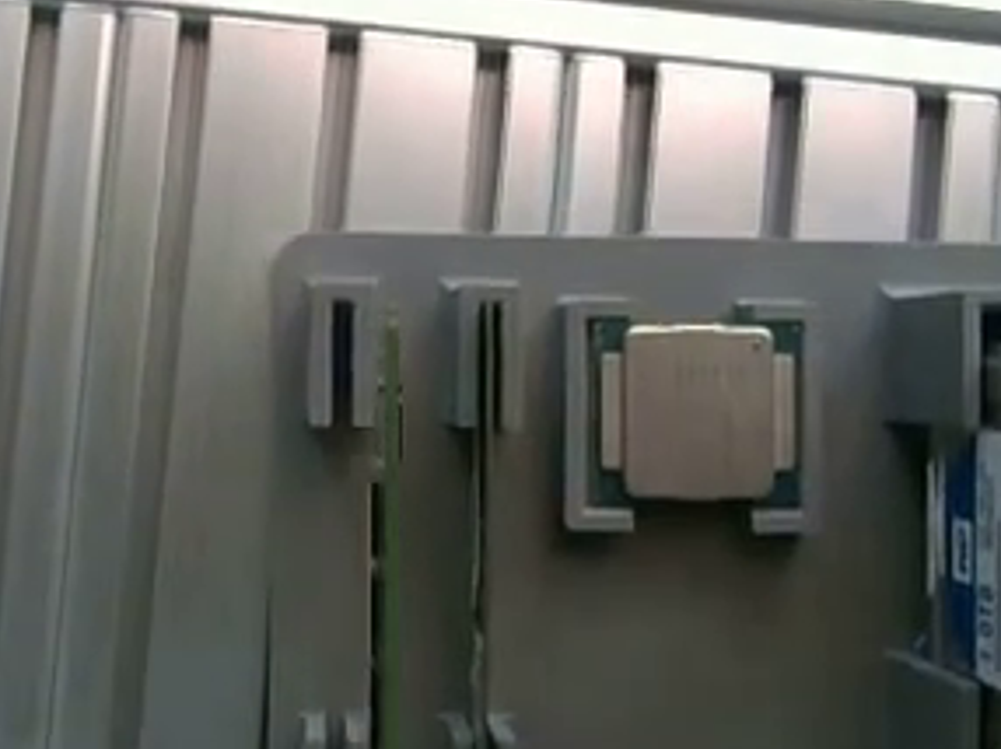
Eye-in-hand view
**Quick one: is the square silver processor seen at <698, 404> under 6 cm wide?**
Yes

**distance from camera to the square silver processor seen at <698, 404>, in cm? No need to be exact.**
Looks like 34 cm.

